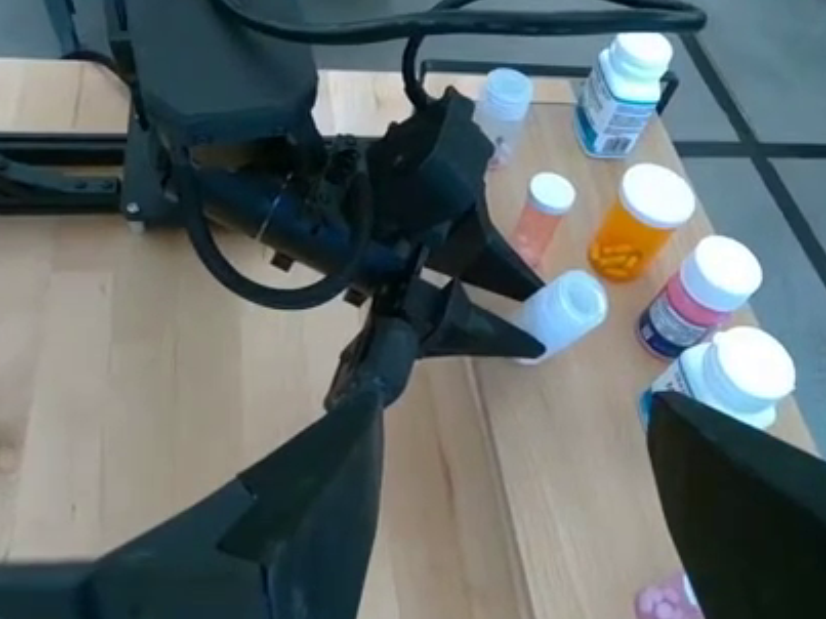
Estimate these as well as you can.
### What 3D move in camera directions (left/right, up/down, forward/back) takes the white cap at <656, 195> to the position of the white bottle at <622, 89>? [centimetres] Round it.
1 centimeter left / 8 centimeters up / 5 centimeters forward

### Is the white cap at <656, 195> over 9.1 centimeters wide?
Nope

